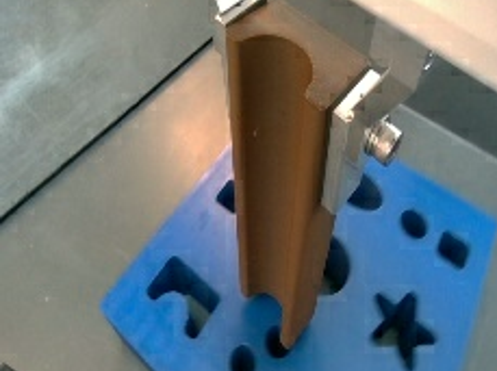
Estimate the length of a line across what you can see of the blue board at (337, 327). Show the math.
Actual size ≈ 24.6 cm
Opposite edges: (127, 272), (463, 361)
Size in pixels = √((463 − 127)² + (361 − 272)²) = 348 px
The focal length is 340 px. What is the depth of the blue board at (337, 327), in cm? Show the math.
Depth = focal length × actual size / size in pixels = 340 × 24.6 / 348 = 24.0 cm
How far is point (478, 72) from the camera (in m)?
0.069
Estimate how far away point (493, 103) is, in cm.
35.7
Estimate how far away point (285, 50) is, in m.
0.122
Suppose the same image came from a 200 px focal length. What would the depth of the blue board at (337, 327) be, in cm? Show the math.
Depth = focal length × actual size / size in pixels = 200 × 24.6 / 348 = 14.1 cm
